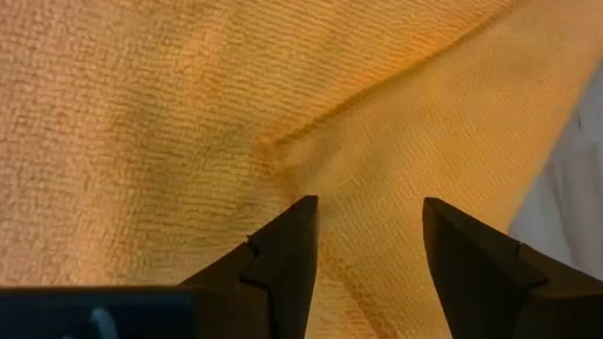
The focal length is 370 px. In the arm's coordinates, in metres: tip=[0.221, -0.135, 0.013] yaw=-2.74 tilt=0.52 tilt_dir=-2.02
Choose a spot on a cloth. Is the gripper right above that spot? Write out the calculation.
Cloth: pixel (218, 77)
Where the gripper would land: (354, 205)
Offset right in the picture ≈ -0.043 m
Offset up in the picture ≈ 0.039 m
Picture right, in the arm's axes = (cos(yaw), sin(yaw)) = (cos(-2.74), sin(-2.74)) = (-0.920, -0.391)
Picture up, in the arm's axes = (-sin(yaw), cos(yaw)) = (0.391, -0.920)
Move = offset right × picture right + offset up × picture up = -0.043 × (-0.920, -0.391) + 0.039 × (0.391, -0.920) = (0.055, -0.019) m
Goal = tip + move = (0.221, -0.135) + (0.055, -0.019) = (0.276, -0.154) m
Length of the move = √(0.055² + (-0.019)²) = 0.058 m
Lined up (within 0.02 m)? 0.058 ≥ 0.02, so no
